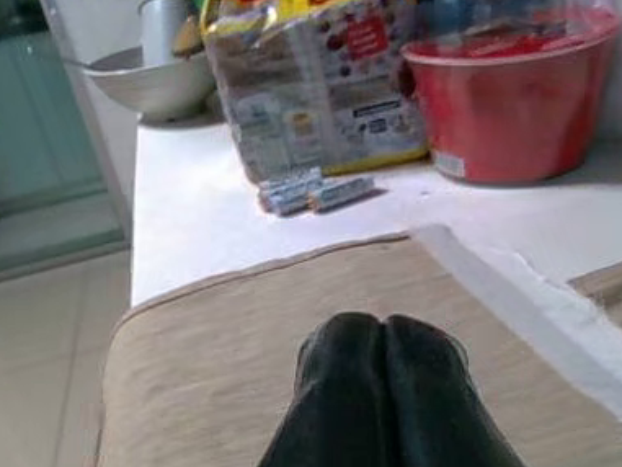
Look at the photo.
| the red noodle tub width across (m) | 0.112 |
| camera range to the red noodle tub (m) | 0.398 |
